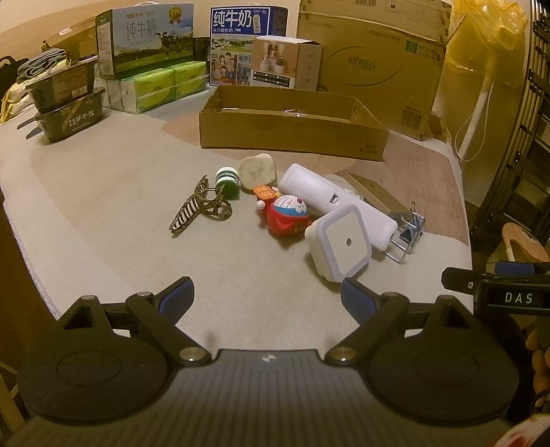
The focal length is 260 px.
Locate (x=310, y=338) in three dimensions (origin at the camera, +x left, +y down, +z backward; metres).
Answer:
(-0.037, 0.104, -0.203)

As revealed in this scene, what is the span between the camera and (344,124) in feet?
1.31

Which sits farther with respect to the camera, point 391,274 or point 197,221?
point 197,221

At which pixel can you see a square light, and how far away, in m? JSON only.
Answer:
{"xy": [342, 242], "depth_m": 0.232}

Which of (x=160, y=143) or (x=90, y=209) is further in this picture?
(x=160, y=143)

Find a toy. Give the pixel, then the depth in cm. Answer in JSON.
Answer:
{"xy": [287, 215], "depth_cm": 26.4}

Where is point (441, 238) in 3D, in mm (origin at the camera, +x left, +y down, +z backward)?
(-250, 30, -307)

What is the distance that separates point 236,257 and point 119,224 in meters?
0.15

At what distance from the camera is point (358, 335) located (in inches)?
2.68

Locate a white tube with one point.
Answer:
[330, 203]

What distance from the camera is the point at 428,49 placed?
0.42 m

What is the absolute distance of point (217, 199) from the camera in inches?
11.70

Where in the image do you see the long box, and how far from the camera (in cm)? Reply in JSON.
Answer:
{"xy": [292, 132], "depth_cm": 41.2}

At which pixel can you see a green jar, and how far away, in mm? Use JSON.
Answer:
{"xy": [228, 179], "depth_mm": 316}

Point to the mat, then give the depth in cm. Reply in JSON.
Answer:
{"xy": [103, 213], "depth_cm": 29.0}

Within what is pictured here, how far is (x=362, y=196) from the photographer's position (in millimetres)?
315

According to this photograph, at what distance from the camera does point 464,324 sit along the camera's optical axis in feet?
0.21

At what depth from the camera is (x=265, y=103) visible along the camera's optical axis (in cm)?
57.4

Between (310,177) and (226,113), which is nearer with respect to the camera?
(310,177)

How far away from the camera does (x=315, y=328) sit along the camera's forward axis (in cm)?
20.9

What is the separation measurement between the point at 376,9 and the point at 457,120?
2.380 feet

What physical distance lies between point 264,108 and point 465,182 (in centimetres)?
112.1

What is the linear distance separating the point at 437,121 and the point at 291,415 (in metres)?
1.00
